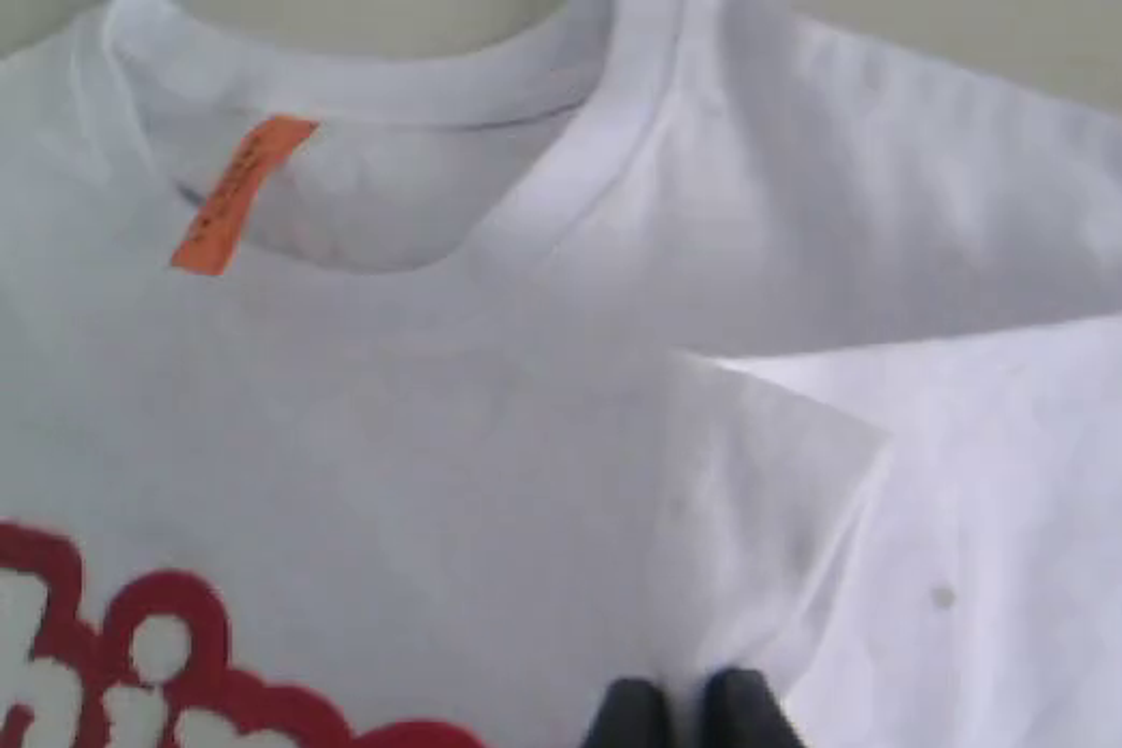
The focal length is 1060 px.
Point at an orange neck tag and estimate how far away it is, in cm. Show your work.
Location: (211, 237)
Edges: (191, 271), (290, 116)
Apparent size = sqrt((290 - 191)^2 + (271 - 116)^2) = 184 px
Actual size: about 5.3 cm
Depth = focal length * actual size / apparent size = 1060 * 5.3 / 184 = 30.5 cm
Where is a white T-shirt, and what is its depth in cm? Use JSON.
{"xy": [1105, 338], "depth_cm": 22.3}
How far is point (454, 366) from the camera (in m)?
0.272
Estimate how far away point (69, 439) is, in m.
0.291
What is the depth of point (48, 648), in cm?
27.9
